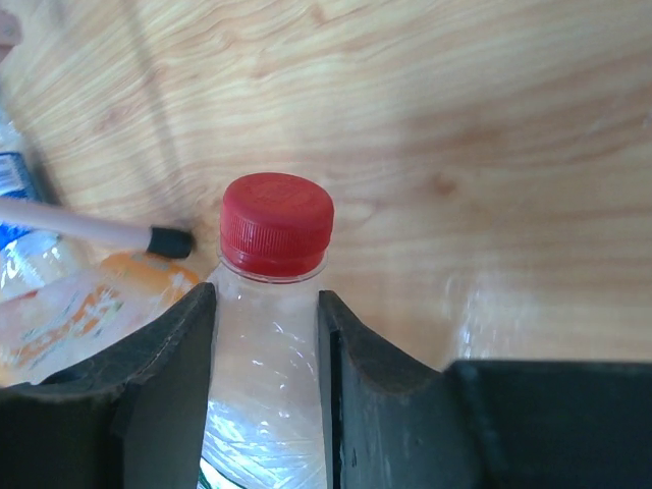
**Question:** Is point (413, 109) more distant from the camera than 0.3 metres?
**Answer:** no

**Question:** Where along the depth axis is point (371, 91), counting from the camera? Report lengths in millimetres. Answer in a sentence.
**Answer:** Point (371, 91) has a depth from the camera of 169 millimetres.

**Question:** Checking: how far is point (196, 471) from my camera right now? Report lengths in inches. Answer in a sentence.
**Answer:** From where the picture was taken, point (196, 471) is about 4.2 inches away.

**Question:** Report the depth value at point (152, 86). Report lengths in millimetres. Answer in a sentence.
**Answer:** The z-distance from the camera to point (152, 86) is 245 millimetres.

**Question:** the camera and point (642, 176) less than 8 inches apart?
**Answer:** yes

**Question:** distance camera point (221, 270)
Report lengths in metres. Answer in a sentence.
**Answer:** Point (221, 270) sits 0.125 metres from the camera.

